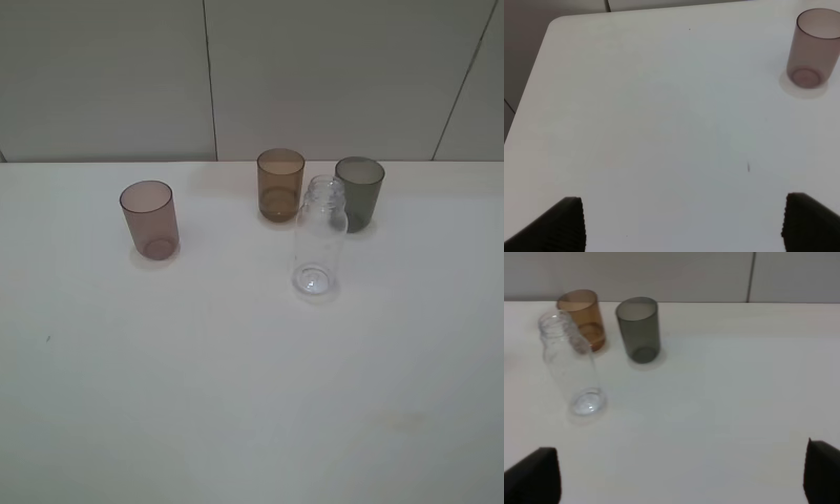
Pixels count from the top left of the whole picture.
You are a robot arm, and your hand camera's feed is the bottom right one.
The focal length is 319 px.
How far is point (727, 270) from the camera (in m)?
0.634
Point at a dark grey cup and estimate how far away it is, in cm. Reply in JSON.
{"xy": [639, 328], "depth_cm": 49.7}
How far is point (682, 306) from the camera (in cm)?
67.8
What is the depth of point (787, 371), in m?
0.515
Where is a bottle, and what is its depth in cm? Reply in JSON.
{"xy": [572, 370], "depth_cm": 41.5}
